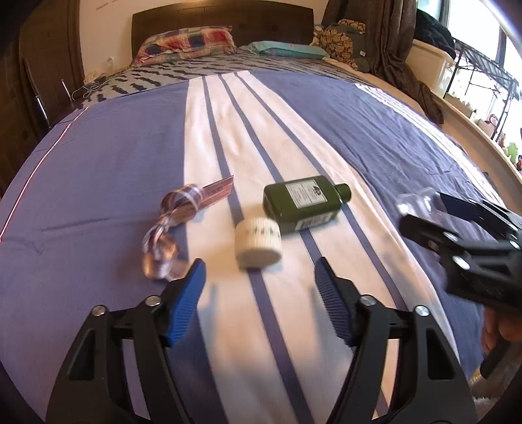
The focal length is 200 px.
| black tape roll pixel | Not in view. |
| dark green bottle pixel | 305,202 |
